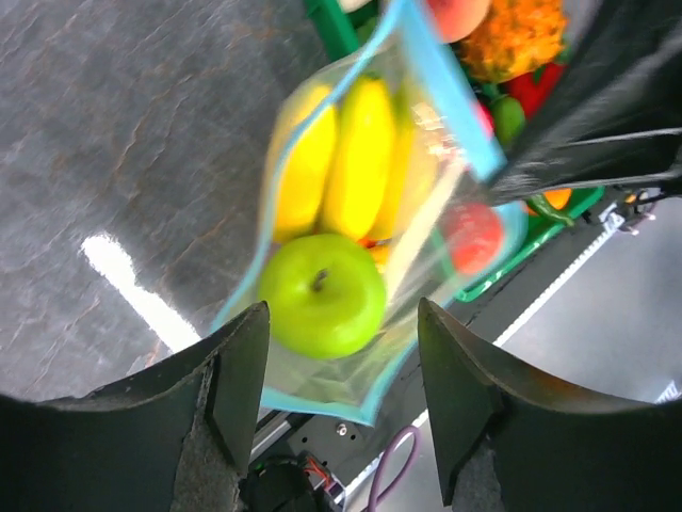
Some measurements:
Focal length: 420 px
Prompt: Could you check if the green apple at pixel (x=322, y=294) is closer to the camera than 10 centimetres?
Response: no

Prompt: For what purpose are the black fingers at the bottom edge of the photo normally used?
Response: Grasping and holding objects

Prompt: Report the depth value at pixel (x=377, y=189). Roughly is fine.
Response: 24 centimetres

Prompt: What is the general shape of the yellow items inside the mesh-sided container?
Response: Elongated and rounded

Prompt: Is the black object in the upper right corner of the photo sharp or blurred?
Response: Blurred

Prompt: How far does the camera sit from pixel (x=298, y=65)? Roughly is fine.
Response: 38 centimetres

